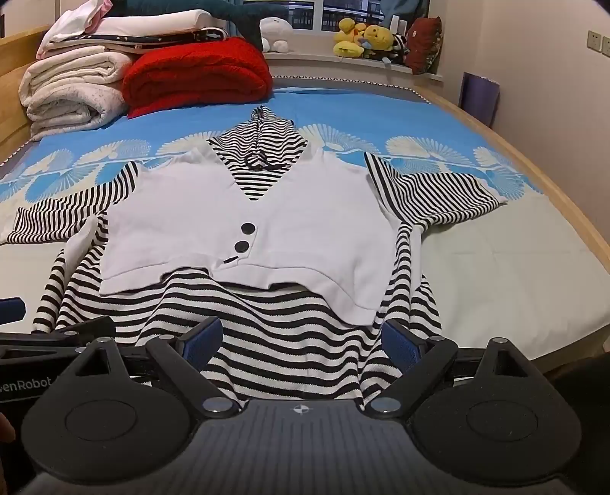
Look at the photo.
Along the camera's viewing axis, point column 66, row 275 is 0.264 meters out.
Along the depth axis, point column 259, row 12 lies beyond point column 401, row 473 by 0.764 meters.
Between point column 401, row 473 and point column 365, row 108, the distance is 1.095 meters.
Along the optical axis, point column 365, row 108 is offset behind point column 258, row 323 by 0.648 meters.
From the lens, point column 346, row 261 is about 0.384 meters away.
